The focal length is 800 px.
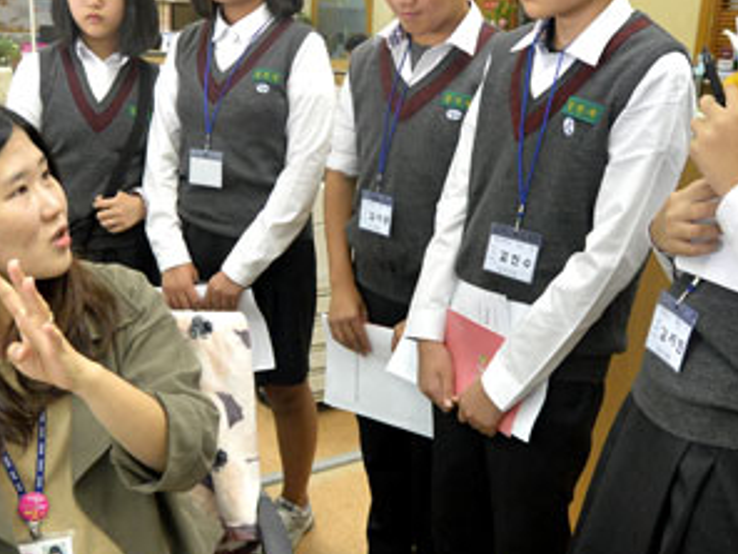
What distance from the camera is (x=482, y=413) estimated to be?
1.43 meters

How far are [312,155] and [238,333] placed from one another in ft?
2.45

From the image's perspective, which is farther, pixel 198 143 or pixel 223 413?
pixel 198 143

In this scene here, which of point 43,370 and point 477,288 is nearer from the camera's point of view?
point 43,370

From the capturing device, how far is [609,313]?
4.66 feet

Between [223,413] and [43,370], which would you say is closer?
[43,370]

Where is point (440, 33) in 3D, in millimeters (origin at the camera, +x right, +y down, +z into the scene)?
(146, -511, 1666)

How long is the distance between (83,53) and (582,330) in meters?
1.47

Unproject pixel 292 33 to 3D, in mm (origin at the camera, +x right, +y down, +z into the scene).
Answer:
(-189, -599, 1925)

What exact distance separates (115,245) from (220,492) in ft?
3.30

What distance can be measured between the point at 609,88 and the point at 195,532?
3.03 ft

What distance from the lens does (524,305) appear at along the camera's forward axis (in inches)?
55.6

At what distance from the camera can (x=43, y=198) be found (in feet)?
3.56

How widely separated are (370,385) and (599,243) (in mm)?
709

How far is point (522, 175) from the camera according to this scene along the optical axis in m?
1.37

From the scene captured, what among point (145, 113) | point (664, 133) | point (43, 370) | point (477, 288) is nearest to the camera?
point (43, 370)

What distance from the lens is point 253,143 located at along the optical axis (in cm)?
193

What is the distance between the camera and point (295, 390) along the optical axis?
2209mm

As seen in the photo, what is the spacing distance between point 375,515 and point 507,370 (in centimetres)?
79

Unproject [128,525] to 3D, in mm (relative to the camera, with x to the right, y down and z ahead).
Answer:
(-337, 344, 1113)

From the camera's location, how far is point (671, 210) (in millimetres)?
1037

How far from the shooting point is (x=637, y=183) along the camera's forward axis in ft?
4.12

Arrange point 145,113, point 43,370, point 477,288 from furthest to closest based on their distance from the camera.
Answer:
point 145,113 → point 477,288 → point 43,370
